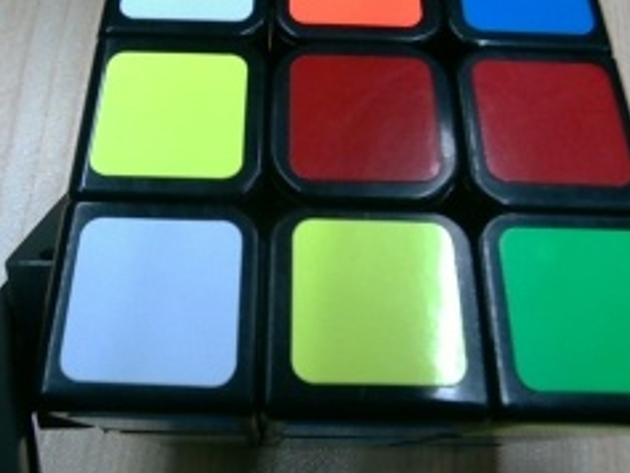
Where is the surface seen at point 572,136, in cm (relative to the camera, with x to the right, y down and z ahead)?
(3.0, -1.2, 7.0)

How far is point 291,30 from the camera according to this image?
74 mm

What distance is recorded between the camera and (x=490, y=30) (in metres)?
0.075

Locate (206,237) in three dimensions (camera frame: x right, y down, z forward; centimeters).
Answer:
(-1.2, 0.0, 6.4)

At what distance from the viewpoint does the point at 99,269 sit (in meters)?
0.061

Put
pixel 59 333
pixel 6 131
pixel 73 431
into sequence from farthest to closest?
pixel 6 131
pixel 73 431
pixel 59 333

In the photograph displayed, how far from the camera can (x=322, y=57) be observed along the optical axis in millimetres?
72

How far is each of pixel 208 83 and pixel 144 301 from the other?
28mm

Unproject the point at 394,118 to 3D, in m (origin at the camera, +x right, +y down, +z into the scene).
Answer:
(0.009, -0.014, 0.069)

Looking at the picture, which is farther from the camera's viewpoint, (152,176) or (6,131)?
(6,131)

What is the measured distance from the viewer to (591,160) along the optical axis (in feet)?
0.226

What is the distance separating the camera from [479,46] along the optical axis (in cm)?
7.5

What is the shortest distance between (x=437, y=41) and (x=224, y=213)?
0.037m

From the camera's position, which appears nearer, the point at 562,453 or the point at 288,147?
the point at 288,147

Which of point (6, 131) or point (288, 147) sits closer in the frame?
point (288, 147)

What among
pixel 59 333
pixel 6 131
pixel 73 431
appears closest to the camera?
pixel 59 333

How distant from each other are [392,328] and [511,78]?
36 millimetres

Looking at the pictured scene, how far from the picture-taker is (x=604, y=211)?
67 millimetres

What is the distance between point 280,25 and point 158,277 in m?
0.037

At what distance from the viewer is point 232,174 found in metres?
0.066

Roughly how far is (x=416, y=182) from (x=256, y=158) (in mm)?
19

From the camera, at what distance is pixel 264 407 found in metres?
0.058
